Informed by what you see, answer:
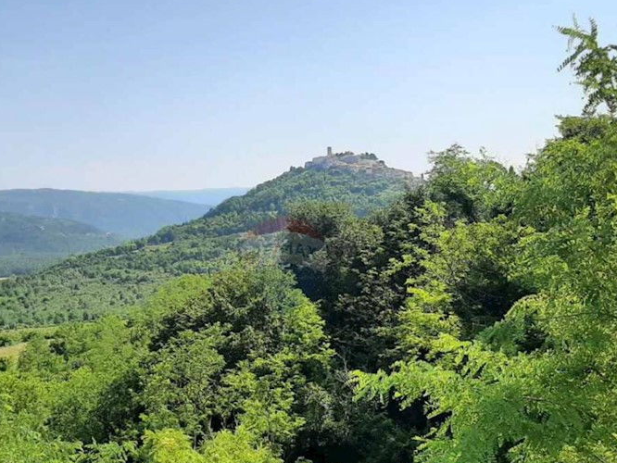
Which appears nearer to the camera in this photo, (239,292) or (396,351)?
(396,351)

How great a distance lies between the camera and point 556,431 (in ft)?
13.6

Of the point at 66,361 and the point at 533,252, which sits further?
the point at 66,361

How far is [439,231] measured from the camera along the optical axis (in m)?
24.4

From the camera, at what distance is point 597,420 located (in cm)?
425

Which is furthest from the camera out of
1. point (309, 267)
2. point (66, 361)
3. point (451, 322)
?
point (66, 361)

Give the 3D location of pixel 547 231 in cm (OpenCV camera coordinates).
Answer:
(182, 2, 474)

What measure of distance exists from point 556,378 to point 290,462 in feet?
65.8

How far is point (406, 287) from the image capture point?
24688 millimetres

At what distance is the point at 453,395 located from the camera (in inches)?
179

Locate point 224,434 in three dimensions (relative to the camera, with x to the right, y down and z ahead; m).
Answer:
(-1.90, 4.60, 13.38)

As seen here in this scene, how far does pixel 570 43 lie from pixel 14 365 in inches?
1788

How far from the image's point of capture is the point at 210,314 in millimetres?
30620

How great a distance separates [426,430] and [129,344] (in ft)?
69.1

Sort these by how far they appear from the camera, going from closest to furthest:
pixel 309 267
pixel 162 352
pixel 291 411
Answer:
pixel 291 411, pixel 162 352, pixel 309 267

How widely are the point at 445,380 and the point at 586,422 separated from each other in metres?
1.01

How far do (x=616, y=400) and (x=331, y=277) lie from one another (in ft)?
95.3

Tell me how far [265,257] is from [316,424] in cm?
2230

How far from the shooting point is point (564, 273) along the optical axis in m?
4.37

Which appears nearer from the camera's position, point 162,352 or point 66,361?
point 162,352

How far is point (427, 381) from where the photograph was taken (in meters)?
4.73

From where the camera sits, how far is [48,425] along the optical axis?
29.0 meters

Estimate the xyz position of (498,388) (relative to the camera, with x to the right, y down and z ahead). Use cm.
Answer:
(135, 112, 430)
